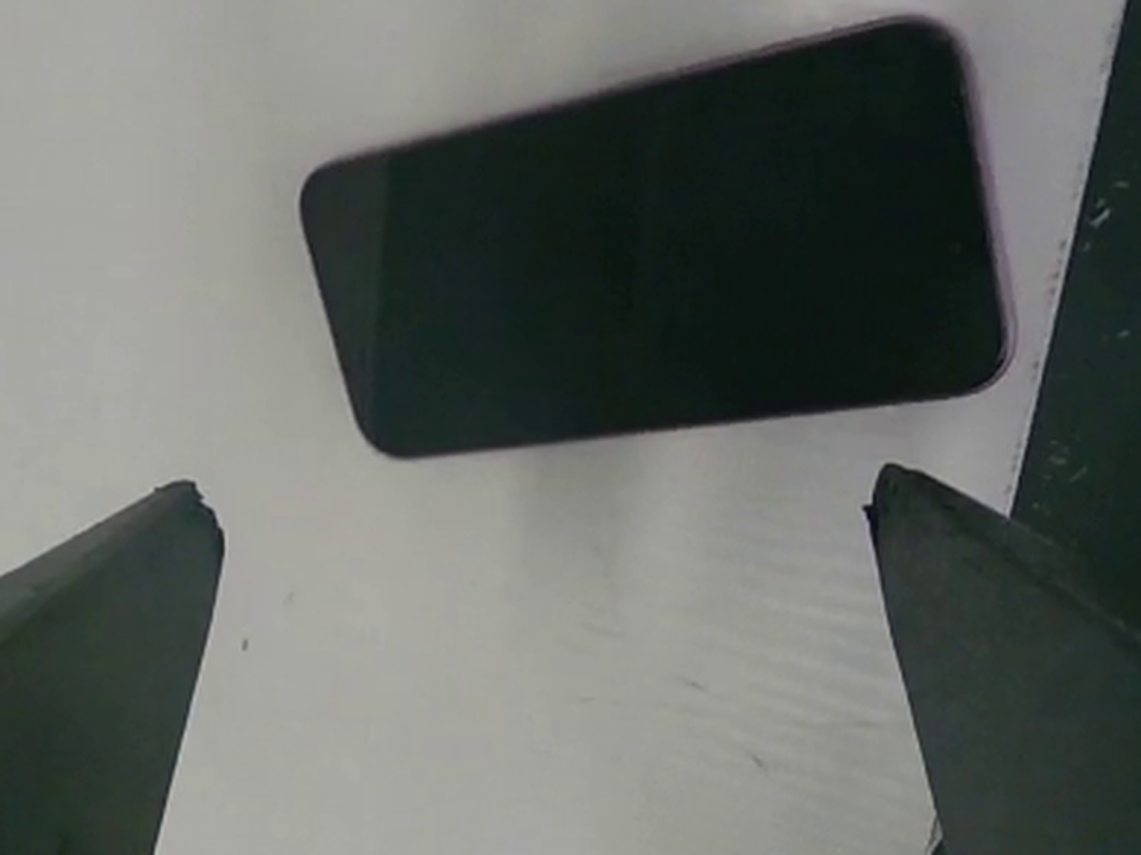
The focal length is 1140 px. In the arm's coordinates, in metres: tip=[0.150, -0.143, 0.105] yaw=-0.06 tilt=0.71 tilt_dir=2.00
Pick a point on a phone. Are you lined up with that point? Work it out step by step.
Phone: pixel (748, 237)
Going straight down, the gripper lands at: (713, 341)
Error right in the image ≈ 0.007 m
Error up in the image ≈ 0.021 m
Image right, in the arm's axes = (cos(yaw), sin(yaw)) = (cos(-0.06), sin(-0.06)) = (0.998, -0.060)
Image up, in the arm's axes = (-sin(yaw), cos(yaw)) = (0.060, 0.998)
Move = error right * image right + error up * image up = 0.007 * (0.998, -0.060) + 0.021 * (0.060, 0.998) = (0.008, 0.021) m
Target = tip + move = (0.150, -0.143) + (0.008, 0.021) = (0.158, -0.122) m
Length of the move = sqrt(0.008^2 + 0.021^2) = 0.022 m
Lined up (within 0.02 m)? 0.022 >= 0.02, so no
